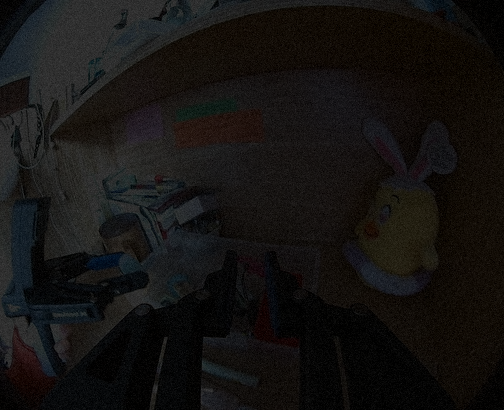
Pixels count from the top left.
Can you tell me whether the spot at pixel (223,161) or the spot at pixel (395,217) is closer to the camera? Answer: The spot at pixel (395,217).
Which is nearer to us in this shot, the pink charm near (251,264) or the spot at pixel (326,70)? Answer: The pink charm near (251,264).
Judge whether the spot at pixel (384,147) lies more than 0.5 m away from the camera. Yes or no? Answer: No.
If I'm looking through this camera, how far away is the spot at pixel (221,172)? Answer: 0.41 m.
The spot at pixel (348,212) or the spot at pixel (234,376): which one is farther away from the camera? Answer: The spot at pixel (348,212).
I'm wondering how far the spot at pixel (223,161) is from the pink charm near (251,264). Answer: 0.30 m.
